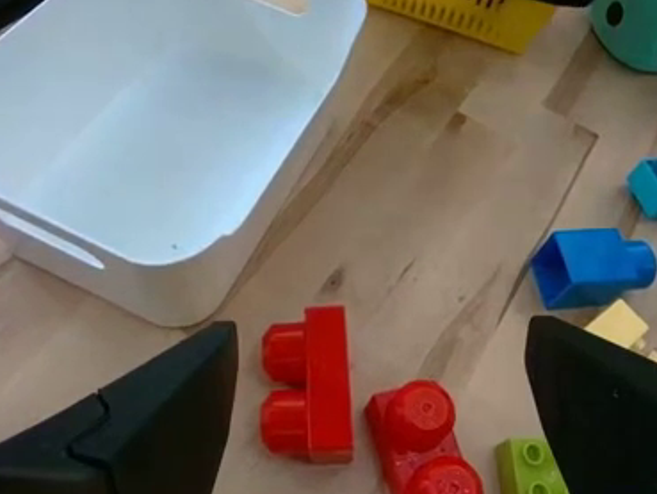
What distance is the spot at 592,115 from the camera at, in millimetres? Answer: 393 millimetres
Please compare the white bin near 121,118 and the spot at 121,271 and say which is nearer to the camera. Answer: the spot at 121,271
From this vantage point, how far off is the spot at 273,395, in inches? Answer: 10 inches
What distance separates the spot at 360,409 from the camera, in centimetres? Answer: 27 centimetres
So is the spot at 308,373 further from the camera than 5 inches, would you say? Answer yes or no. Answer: yes
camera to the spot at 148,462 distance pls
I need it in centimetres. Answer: 7 centimetres
